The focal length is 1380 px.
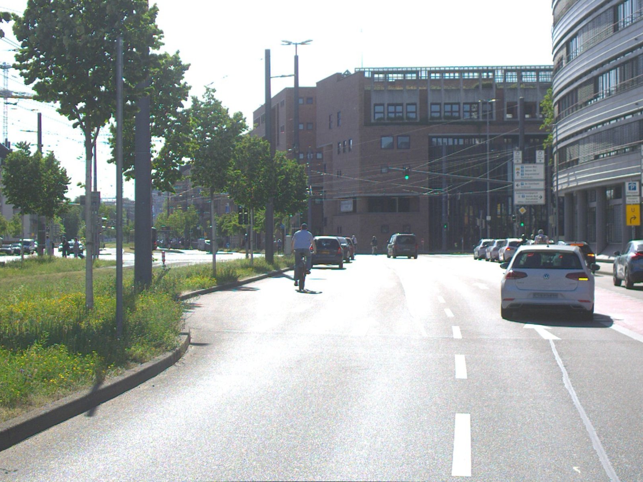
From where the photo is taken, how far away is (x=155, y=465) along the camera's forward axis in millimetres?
8646

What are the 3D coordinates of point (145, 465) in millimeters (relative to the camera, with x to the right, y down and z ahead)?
(-1103, 1399, 8629)

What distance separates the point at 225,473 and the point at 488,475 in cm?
165

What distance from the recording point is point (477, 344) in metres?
19.5

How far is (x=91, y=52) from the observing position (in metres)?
21.3

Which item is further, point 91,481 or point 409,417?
point 409,417

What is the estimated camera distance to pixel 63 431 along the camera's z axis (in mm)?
10045

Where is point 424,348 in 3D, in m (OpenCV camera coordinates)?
(1.37, 1.43, 18.45)

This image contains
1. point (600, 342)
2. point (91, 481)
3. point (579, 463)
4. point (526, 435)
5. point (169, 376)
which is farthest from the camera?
point (600, 342)

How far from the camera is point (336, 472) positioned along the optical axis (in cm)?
855

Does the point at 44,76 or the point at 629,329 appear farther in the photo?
the point at 629,329

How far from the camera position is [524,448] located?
9.89 metres

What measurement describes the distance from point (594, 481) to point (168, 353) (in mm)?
7422

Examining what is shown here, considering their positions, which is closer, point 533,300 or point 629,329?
point 629,329

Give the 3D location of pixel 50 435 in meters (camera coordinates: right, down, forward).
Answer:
(-1.94, 1.38, 9.81)

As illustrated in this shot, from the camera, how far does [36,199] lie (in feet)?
226

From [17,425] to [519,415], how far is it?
14.7 ft

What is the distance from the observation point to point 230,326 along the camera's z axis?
71.1 ft

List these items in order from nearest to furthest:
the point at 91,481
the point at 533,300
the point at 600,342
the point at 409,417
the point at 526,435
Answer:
1. the point at 91,481
2. the point at 526,435
3. the point at 409,417
4. the point at 600,342
5. the point at 533,300

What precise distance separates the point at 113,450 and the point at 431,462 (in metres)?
2.13

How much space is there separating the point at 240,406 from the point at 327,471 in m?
3.26

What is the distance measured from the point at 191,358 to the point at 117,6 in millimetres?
7772

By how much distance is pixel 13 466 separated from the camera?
27.6 ft
